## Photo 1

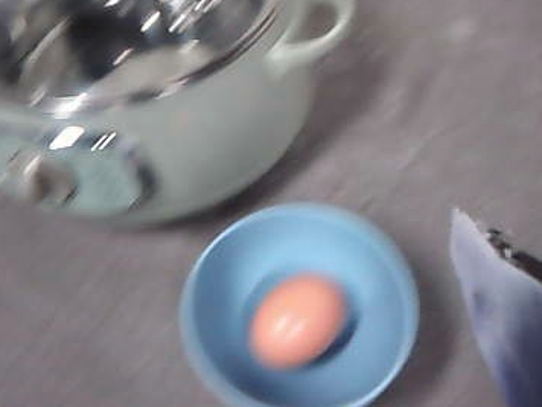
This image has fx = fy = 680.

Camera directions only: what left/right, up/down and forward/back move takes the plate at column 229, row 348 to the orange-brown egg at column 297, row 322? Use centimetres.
right 3.7, up 1.8, back 1.2
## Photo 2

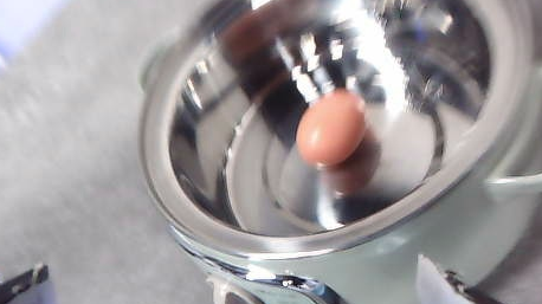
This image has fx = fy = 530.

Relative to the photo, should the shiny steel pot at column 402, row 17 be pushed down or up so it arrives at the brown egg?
down
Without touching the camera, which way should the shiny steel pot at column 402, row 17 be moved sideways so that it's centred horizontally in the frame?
left
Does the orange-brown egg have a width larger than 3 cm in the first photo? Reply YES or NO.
YES
